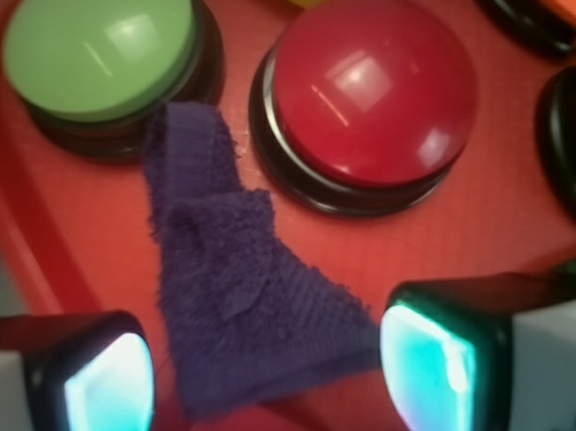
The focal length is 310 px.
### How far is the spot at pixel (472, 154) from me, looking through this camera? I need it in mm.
142

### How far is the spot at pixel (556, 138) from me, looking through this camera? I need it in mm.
134

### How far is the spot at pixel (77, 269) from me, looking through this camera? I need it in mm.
120

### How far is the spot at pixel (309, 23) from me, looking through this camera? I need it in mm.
102

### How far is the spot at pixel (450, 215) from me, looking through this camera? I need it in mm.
138

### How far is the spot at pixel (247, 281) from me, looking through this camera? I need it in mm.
98

